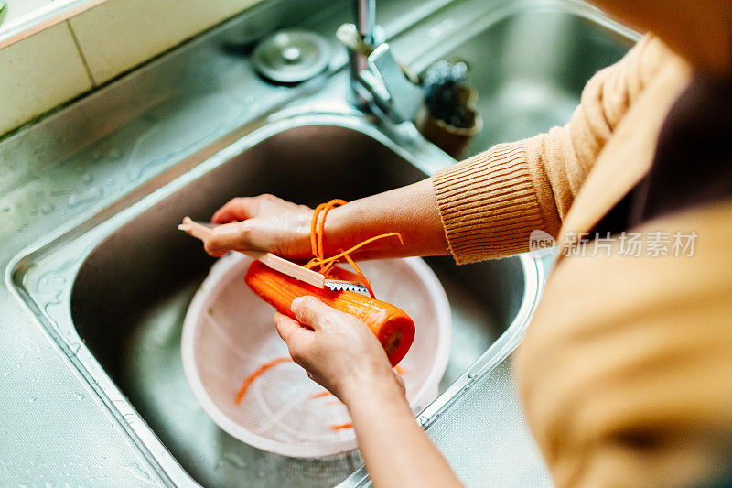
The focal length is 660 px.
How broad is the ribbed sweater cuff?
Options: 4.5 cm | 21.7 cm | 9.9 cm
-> 9.9 cm
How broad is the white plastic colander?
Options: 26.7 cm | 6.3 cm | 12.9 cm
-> 26.7 cm
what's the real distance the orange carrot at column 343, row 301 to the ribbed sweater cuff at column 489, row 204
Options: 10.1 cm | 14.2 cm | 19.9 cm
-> 14.2 cm
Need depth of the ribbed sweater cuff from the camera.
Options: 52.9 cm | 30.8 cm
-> 52.9 cm
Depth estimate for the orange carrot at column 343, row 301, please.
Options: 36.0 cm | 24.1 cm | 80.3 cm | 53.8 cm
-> 53.8 cm
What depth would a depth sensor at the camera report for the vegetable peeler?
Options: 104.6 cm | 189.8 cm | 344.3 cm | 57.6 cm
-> 57.6 cm
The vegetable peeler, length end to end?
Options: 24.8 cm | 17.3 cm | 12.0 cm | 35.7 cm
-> 17.3 cm
